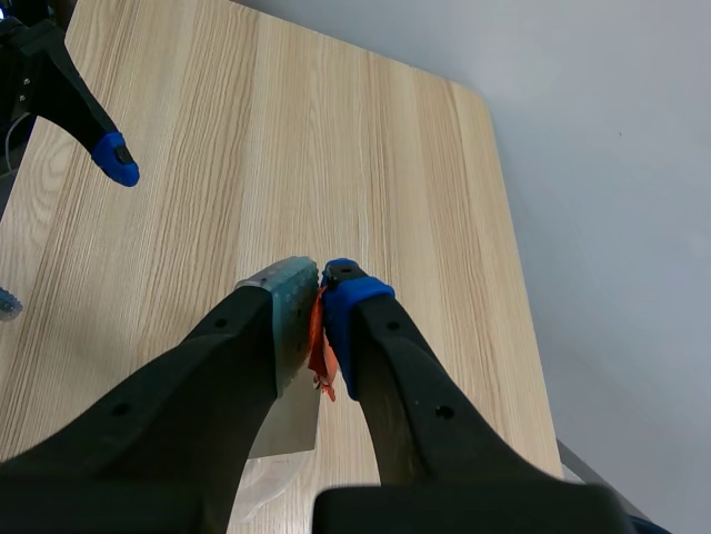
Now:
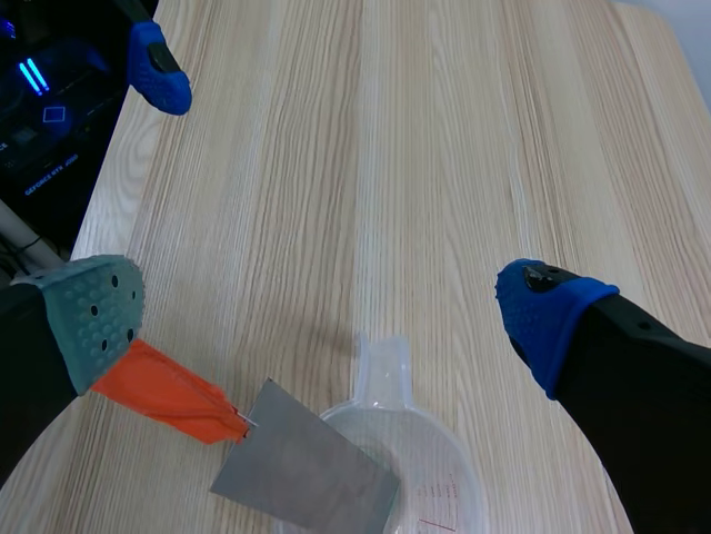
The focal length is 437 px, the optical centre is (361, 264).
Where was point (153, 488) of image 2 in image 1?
hidden
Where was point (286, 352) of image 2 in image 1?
[179, 339]
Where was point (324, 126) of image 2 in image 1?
[218, 160]
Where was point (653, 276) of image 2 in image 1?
[449, 292]
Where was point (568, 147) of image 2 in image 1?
[403, 194]
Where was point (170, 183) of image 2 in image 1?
[82, 198]
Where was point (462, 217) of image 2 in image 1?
[321, 242]
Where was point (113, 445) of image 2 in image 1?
[33, 411]
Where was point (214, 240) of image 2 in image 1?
[122, 250]
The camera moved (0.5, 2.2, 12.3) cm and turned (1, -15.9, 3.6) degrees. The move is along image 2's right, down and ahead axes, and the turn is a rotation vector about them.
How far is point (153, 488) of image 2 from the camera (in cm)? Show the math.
Match in image 1: hidden, so can't triangulate
Depth by eye ≈ 25.3 cm
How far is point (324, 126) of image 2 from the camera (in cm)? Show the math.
Match in image 1: (218, 160)
Lens distortion: small
Corrected for the turn = (218, 160) rotated by (-1, 15.9, -3.6) degrees = (339, 178)
Shift in y = 178 - 126 = 52 px
Pixels from centre = 178 - 264 = -86 px
Depth = (focal length × move down - pixels from centre × move ahead) / shift = (437 × 2.2 - (-86) × 12.3) / 52 = (961.4 - (-1057.8)) / 52 = 2019.2 / 52 = 38.8 cm
